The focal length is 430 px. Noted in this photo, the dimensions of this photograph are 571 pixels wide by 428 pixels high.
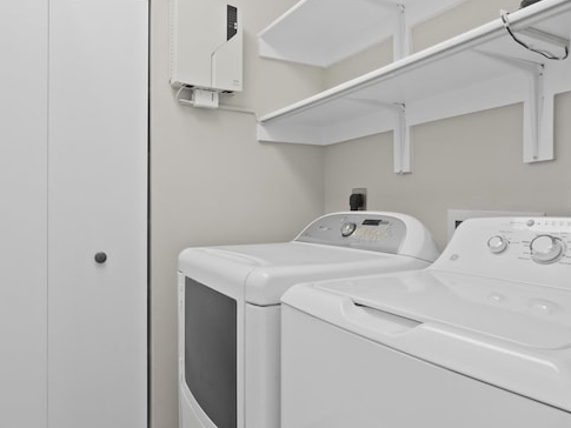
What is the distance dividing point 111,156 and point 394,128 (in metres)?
1.13

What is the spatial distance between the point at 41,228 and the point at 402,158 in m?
1.39

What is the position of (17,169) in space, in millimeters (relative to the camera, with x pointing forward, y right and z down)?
(1531, -950, -156)

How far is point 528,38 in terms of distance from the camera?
101cm

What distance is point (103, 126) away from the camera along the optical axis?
1.68 m

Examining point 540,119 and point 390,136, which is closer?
point 540,119

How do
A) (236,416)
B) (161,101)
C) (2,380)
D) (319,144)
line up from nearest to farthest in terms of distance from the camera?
1. (236,416)
2. (2,380)
3. (161,101)
4. (319,144)

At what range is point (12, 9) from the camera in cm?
152

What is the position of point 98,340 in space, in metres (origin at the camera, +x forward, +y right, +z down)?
(1.67, -0.73, 0.49)

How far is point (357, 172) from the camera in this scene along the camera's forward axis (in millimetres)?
2005

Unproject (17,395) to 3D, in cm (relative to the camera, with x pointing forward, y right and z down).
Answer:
(153, -96, 65)

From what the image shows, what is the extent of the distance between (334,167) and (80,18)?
125 cm

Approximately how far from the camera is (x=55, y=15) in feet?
5.23

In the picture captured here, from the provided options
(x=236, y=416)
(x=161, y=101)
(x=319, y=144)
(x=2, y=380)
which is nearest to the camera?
(x=236, y=416)

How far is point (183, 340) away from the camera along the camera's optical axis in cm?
156

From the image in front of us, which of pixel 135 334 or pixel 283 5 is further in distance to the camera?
pixel 283 5

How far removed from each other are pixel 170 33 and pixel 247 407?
147 centimetres

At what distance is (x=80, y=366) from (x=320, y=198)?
1312 millimetres

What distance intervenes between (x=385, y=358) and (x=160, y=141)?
1405 mm

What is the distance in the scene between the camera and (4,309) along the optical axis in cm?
151

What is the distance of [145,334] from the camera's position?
69.5 inches

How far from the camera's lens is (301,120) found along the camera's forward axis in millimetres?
2037
